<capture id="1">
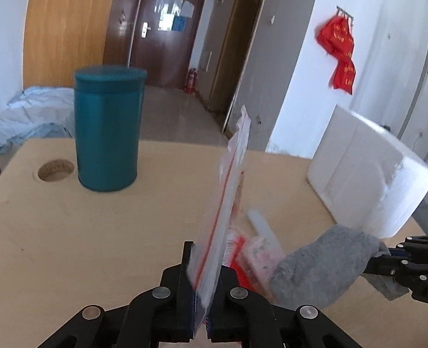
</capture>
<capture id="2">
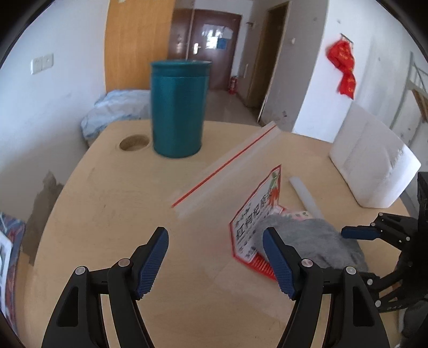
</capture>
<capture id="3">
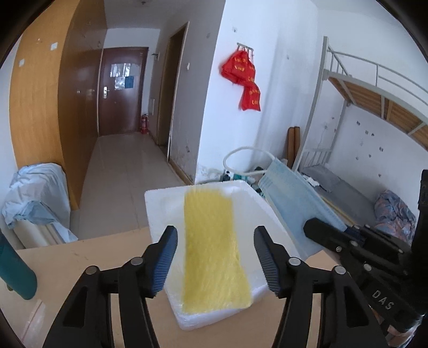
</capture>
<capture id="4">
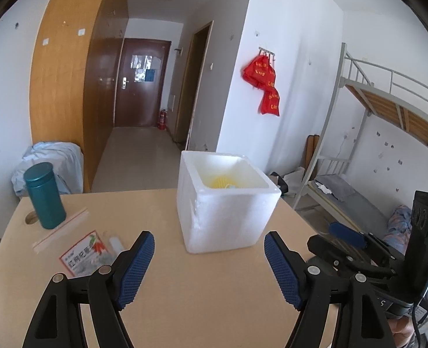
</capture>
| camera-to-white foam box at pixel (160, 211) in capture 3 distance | 8 inches |
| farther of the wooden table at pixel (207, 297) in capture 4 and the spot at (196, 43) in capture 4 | the spot at (196, 43) in capture 4 |
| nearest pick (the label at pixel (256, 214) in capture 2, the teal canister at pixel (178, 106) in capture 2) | the label |
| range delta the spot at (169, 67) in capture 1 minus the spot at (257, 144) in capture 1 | 64 inches |
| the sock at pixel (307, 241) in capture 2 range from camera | 6 inches |
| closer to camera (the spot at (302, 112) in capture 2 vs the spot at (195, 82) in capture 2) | the spot at (195, 82) in capture 2 |
